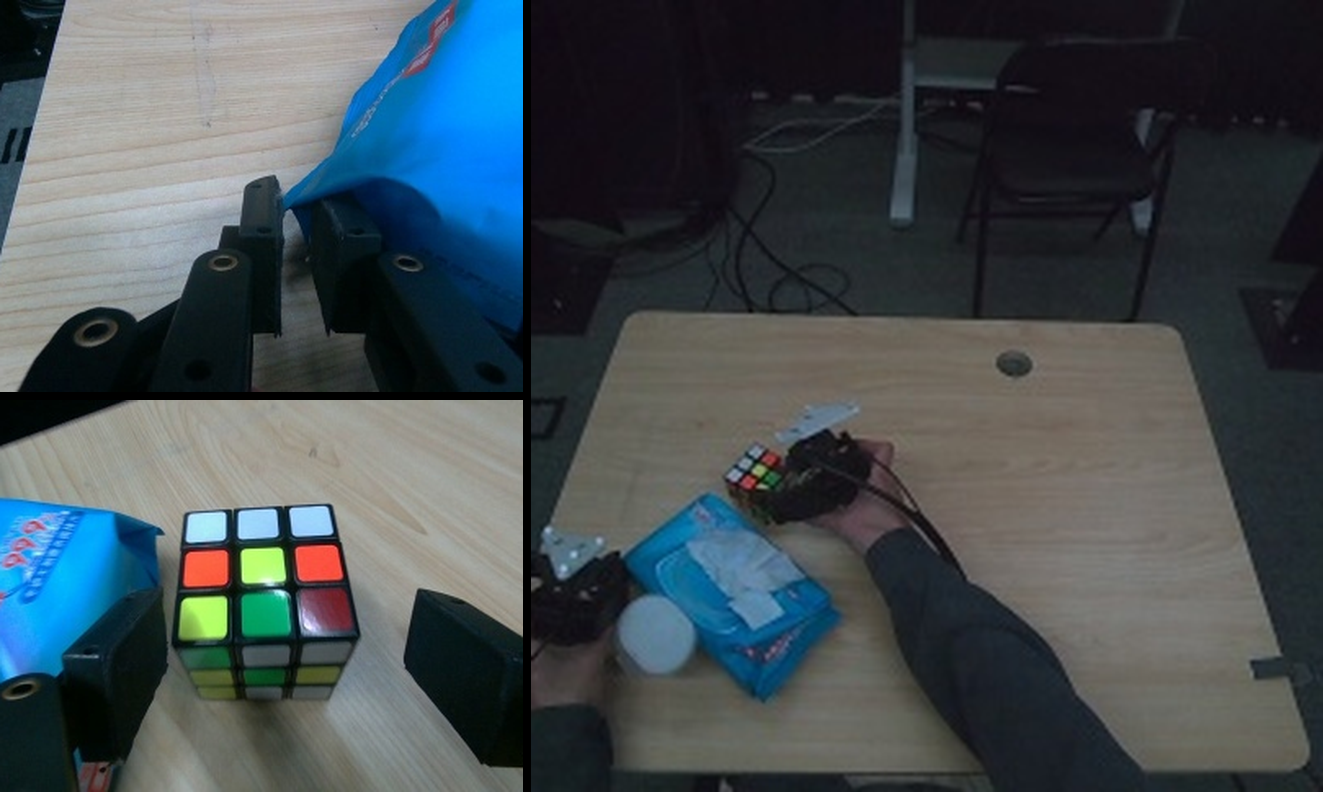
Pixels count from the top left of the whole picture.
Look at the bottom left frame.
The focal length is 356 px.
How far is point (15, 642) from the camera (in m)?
0.107
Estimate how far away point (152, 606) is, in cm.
8.7
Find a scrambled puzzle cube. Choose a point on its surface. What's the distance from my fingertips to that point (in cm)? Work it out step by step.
Where the fingertips would meet: at (279, 623), depth: about 11.2 cm
Scrambled puzzle cube: at (265, 599), depth: about 9.6 cm
Ahead = object depth - fingertip depth = 9.6 - 11.2 = -1.6 cm
Right of the fingertips: about -0.5 cm
Down from the fingertips: about -0.7 cm
Total distance = sqrt(ahead^2 + right^2 + down^2) = sqrt((-1.6)^2 + (-0.5)^2 + (-0.7)^2) = 1.8 cm
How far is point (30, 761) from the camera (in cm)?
4.8
